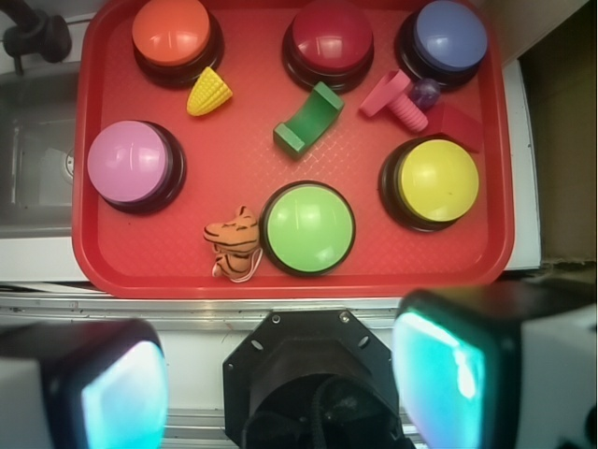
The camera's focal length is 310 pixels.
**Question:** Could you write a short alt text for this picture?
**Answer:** Round push buttons and a few small toys are spread out on a tray, seen from above by a robot's camera.

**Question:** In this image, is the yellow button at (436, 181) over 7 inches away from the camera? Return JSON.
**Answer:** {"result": true}

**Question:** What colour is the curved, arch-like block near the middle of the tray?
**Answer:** Green

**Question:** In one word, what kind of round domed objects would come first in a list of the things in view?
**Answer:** Buttons

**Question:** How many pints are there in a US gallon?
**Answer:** There are eight pints in a US gallon.

